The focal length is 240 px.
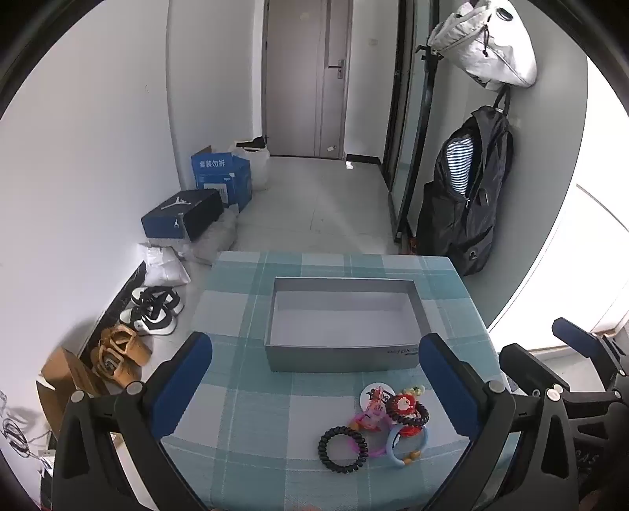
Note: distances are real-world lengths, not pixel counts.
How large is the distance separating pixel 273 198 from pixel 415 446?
1.544m

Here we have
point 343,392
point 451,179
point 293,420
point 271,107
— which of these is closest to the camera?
point 293,420

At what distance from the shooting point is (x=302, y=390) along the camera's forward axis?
0.247m

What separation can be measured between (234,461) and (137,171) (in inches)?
43.50

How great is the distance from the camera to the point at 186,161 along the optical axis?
1.168 m

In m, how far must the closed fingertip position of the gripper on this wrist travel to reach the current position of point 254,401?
0.164

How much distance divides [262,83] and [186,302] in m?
2.171

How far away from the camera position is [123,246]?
2.555 feet

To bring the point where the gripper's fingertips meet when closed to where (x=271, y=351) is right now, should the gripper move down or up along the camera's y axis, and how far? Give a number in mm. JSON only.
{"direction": "down", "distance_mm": 47}

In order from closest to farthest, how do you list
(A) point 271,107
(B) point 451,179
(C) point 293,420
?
(C) point 293,420 → (B) point 451,179 → (A) point 271,107

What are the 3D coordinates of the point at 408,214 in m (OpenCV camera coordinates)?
(0.461, -0.264, 1.100)

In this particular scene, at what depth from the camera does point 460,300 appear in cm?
35.0

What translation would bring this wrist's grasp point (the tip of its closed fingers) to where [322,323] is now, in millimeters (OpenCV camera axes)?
(11, 38, 185)

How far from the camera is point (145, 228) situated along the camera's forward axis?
0.880 m

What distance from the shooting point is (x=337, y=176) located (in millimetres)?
1922

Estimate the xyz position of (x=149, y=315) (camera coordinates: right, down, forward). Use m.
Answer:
(-0.575, 0.167, 0.692)

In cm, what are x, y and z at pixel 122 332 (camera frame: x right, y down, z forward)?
(-66.2, 22.3, 61.8)

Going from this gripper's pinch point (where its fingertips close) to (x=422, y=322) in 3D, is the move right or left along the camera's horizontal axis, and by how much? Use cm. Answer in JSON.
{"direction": "right", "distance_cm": 12.8}

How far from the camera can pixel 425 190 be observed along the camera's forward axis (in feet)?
2.246

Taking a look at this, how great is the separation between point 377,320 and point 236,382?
0.658 ft

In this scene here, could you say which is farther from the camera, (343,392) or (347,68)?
(347,68)

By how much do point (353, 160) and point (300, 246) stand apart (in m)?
1.595

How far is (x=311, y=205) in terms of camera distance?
1483 mm

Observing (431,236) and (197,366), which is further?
(431,236)

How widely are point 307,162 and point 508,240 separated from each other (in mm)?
2064

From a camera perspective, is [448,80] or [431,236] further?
[448,80]

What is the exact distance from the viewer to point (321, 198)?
1.576m
